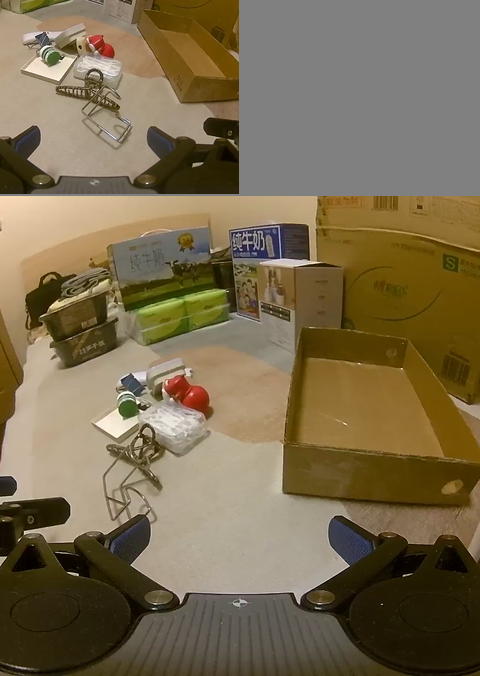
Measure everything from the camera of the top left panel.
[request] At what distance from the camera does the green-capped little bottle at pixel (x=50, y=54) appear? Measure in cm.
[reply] ~32.0 cm
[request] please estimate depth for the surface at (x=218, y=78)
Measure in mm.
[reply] ~311 mm
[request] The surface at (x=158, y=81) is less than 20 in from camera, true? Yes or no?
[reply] yes
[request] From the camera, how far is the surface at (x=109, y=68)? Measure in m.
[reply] ~0.327 m
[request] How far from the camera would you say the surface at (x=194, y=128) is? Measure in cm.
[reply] ~30.2 cm
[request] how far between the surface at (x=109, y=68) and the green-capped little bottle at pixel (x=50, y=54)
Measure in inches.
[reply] ~4.6 in
